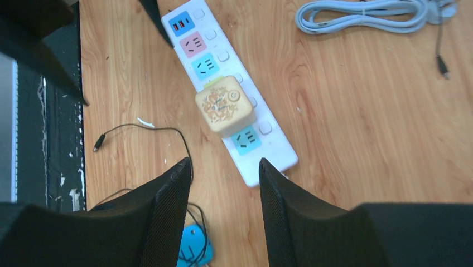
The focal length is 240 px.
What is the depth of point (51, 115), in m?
0.41
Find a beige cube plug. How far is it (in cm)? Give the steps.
Position in the image: (223, 104)
Edges: (205, 119), (245, 95)
Size in the image = √((245 - 205)² + (119 - 95)²) = 47 px
Real size ≈ 5.5 cm
Depth = focal length · real size / size in the image = 240 · 5.5 / 47 = 28.1 cm
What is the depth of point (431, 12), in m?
0.33
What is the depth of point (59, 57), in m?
0.43
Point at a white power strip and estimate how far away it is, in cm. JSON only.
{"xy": [207, 55], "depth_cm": 36.0}
